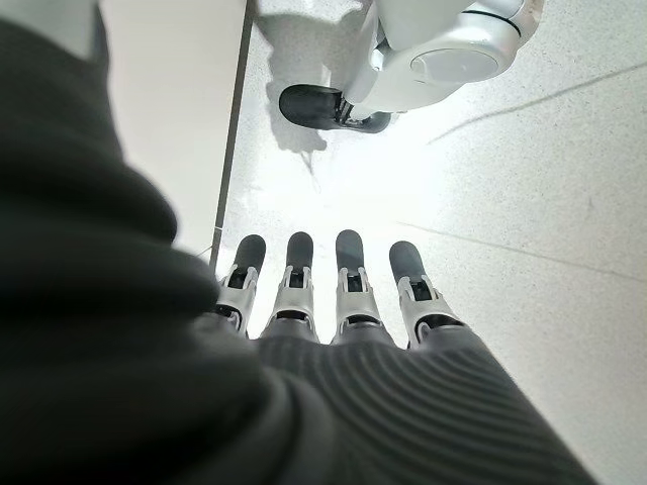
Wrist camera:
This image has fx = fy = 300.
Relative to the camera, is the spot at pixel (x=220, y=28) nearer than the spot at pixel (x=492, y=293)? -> yes
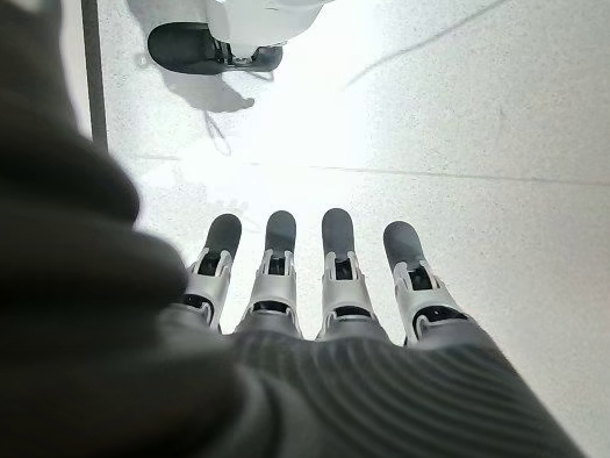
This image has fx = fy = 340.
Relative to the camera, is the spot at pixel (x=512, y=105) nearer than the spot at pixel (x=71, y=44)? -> no
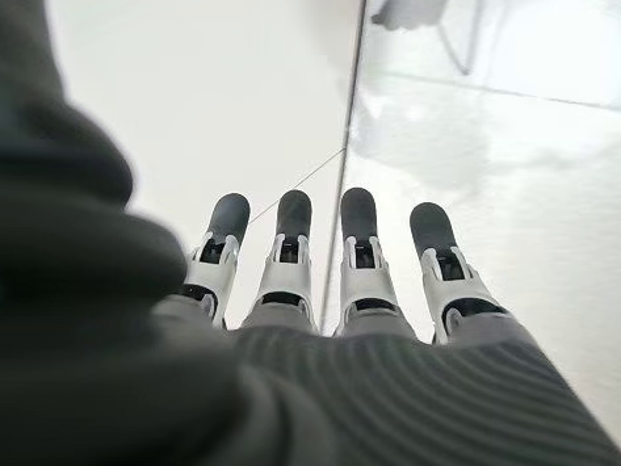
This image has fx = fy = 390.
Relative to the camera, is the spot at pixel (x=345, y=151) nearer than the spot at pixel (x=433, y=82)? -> no
